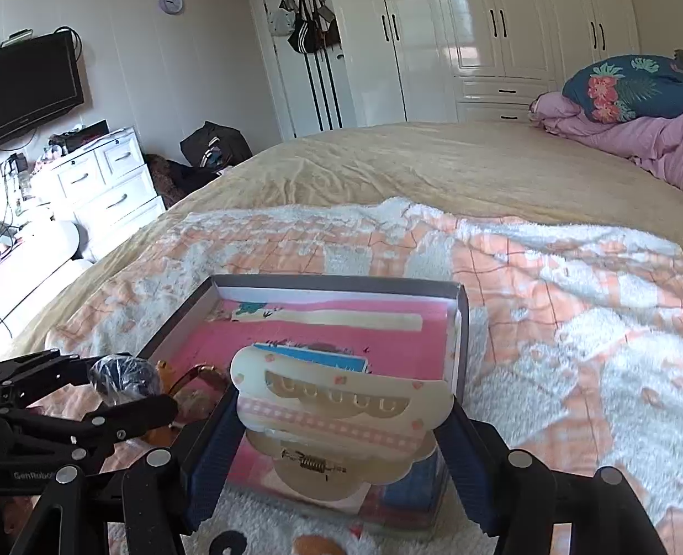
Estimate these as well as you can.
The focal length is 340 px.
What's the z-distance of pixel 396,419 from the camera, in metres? 0.09
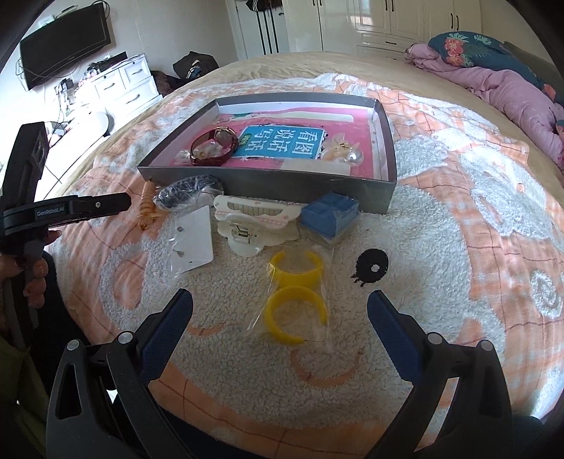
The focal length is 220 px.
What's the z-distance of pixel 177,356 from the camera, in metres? 0.12
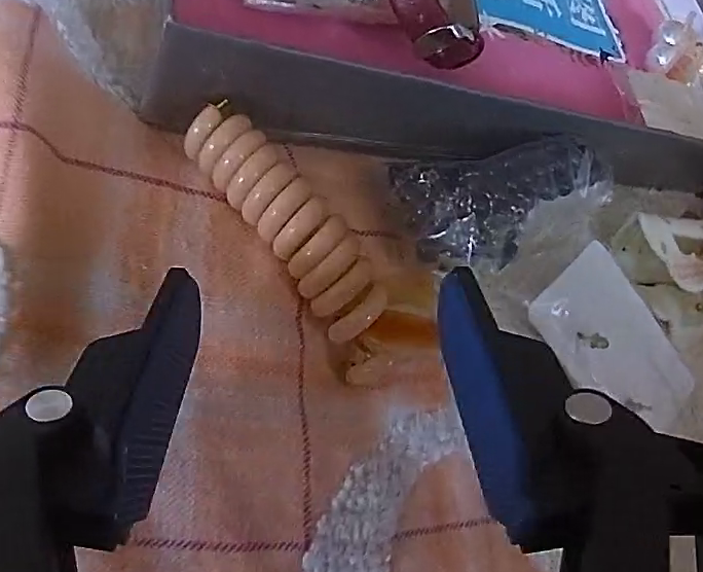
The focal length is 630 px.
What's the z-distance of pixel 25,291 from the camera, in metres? 0.12
